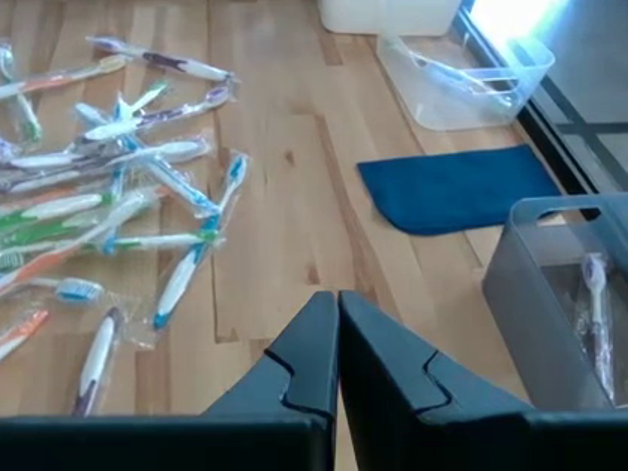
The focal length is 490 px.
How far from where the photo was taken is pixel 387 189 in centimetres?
47.6

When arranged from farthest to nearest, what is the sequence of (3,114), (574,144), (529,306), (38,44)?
(574,144) → (38,44) → (3,114) → (529,306)

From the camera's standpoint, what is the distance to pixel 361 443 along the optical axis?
0.088 m

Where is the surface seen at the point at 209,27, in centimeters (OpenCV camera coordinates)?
(-13.9, -27.5, 63.8)

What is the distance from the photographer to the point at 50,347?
0.340 meters

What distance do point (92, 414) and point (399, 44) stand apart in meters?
0.495

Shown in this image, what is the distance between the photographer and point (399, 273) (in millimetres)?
418

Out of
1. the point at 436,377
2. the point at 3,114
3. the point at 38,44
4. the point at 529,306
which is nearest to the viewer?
the point at 436,377

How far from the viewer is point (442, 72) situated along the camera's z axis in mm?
500

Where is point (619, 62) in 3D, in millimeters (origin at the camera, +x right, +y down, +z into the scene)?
(1486, -842, 2392)

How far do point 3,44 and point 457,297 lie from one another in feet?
1.936

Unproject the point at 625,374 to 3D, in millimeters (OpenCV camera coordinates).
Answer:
(234, 104, 372)

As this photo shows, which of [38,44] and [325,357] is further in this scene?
[38,44]

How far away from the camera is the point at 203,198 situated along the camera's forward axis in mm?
427

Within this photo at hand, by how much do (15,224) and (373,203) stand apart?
0.308 meters

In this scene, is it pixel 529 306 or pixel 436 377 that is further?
pixel 529 306

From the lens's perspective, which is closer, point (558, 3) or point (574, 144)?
point (574, 144)

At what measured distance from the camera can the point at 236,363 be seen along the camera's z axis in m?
0.351

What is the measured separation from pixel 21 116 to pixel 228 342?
0.328 meters

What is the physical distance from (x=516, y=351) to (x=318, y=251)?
0.571 ft

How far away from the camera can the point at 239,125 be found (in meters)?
0.517

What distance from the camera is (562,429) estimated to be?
36 mm

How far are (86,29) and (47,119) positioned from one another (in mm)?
188
